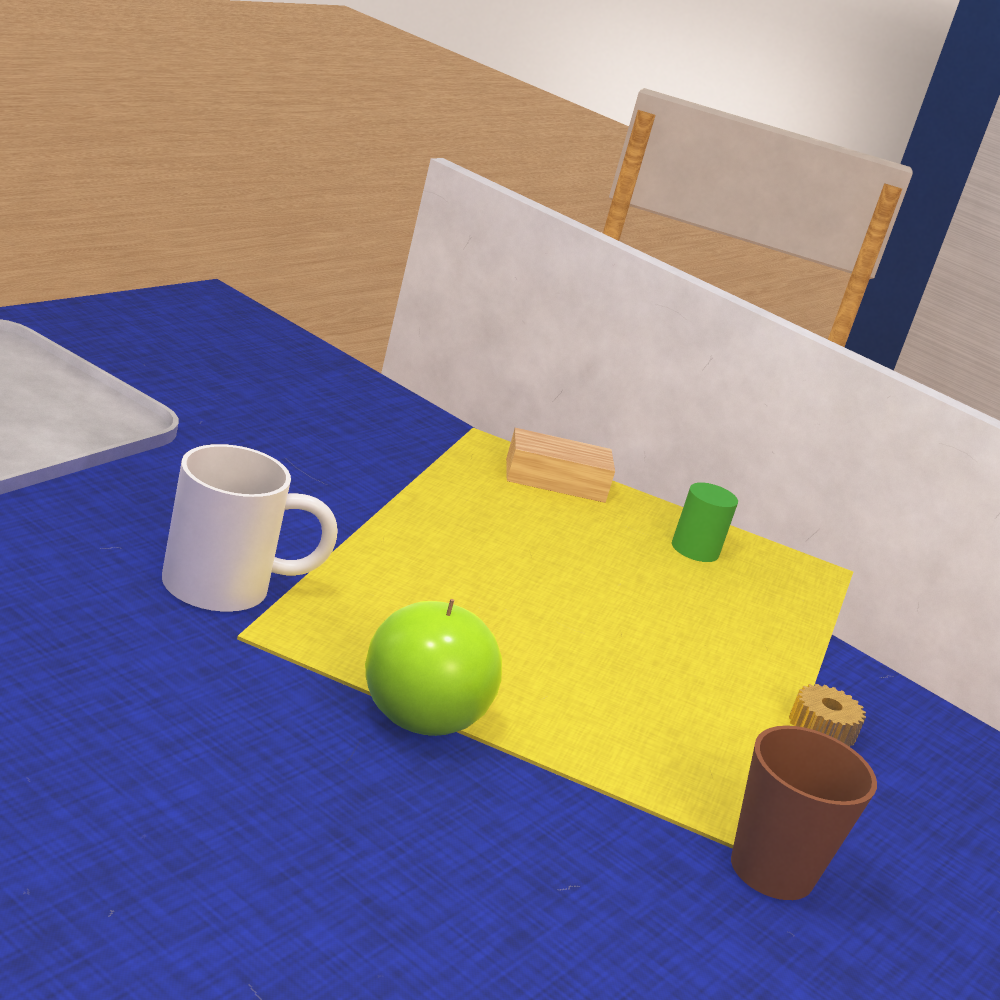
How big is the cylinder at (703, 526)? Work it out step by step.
Actual size: about 6.0 cm
Endpoints: (692, 559), (717, 486)
Apparent size = sqrt((717 - 692)^2 + (559 - 486)^2) = 77 px
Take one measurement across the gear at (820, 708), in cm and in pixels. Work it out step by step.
Actual size: about 4.5 cm
Endpoints: (796, 699), (862, 724)
Apparent size = sqrt((862 - 796)^2 + (724 - 699)^2) = 71 px
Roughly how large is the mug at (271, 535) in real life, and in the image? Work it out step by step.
Actual size: about 10.4 cm
Endpoints: (172, 518), (333, 547)
Apparent size = sqrt((333 - 172)^2 + (547 - 518)^2) = 164 px
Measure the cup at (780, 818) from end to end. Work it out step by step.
Actual size: about 9.5 cm
Endpoints: (742, 879), (833, 738)
Apparent size = sqrt((833 - 742)^2 + (879 - 738)^2) = 168 px
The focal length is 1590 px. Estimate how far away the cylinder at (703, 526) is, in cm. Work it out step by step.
Depth = focal length * actual size / apparent size = 1590 * 6.0 / 77 = 123.9 cm
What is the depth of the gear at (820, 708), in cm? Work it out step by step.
Depth = focal length * actual size / apparent size = 1590 * 4.5 / 71 = 100.8 cm
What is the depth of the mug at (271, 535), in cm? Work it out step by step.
Depth = focal length * actual size / apparent size = 1590 * 10.4 / 164 = 100.8 cm
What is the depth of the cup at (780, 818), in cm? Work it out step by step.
Depth = focal length * actual size / apparent size = 1590 * 9.5 / 168 = 89.9 cm
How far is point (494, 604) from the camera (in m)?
1.099
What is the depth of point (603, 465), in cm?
128.0
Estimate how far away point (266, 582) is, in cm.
102.3
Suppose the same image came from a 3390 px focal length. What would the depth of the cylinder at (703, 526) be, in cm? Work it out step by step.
Depth = focal length * actual size / apparent size = 3390 * 6.0 / 77 = 264.2 cm
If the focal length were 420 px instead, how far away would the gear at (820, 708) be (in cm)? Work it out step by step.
Depth = focal length * actual size / apparent size = 420 * 4.5 / 71 = 26.6 cm
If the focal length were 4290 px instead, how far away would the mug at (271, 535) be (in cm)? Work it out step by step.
Depth = focal length * actual size / apparent size = 4290 * 10.4 / 164 = 272.0 cm
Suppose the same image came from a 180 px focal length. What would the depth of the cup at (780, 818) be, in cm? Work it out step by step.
Depth = focal length * actual size / apparent size = 180 * 9.5 / 168 = 10.2 cm
